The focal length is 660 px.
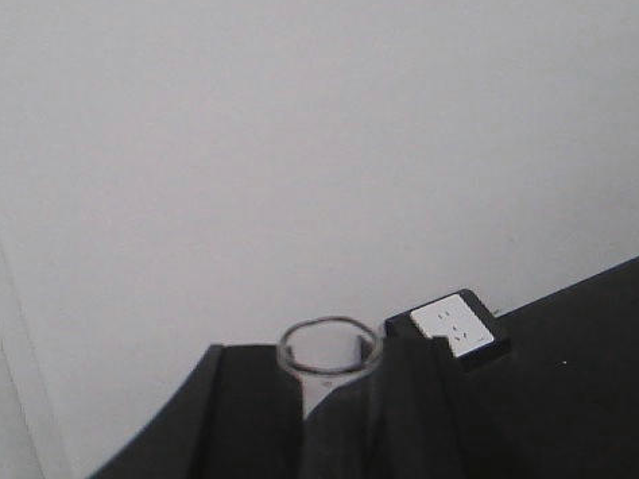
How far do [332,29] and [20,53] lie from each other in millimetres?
335

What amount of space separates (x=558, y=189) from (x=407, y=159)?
295 mm

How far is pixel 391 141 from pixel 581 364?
375 mm

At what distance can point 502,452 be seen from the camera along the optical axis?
3.57 inches

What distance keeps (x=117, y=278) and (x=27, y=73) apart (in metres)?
0.222

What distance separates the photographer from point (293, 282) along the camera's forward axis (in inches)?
32.25

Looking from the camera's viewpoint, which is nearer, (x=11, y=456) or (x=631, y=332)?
(x=11, y=456)

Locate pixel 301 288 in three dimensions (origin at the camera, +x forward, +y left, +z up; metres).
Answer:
(0.827, 0.022, -0.060)

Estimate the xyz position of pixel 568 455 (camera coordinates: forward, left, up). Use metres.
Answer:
(0.703, -0.260, -0.225)

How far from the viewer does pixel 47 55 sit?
2.055 ft

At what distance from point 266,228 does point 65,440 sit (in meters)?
0.313

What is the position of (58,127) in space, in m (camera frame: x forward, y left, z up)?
(0.646, 0.252, 0.108)

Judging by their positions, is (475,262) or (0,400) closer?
(0,400)

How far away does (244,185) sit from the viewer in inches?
29.79

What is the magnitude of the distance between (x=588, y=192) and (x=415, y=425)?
104.2 cm

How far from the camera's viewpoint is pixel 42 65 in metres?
0.626

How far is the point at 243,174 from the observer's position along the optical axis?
753 mm

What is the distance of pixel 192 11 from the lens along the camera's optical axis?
2.241ft

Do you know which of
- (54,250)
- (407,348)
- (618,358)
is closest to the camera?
(407,348)

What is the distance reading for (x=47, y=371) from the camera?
2.279 feet

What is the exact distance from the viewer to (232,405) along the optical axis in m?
0.103

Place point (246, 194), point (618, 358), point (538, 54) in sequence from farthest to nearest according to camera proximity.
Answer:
point (538, 54), point (618, 358), point (246, 194)

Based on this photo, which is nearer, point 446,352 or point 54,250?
point 446,352
